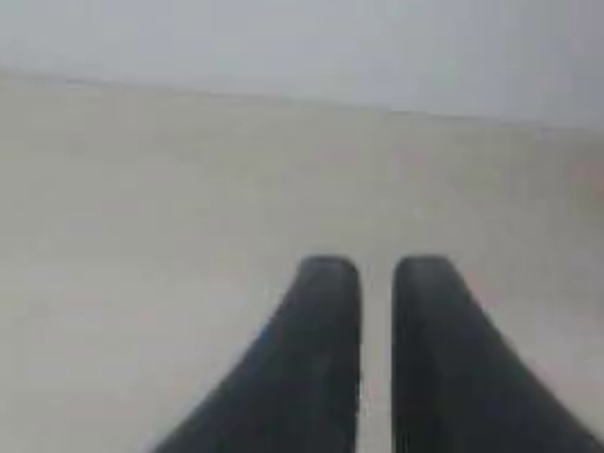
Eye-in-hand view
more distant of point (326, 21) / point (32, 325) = Point (326, 21).
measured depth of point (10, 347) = 478 mm.
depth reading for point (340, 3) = 641 mm.
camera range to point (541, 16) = 631 mm.
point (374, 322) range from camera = 98 mm.
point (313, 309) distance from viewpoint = 101 mm.
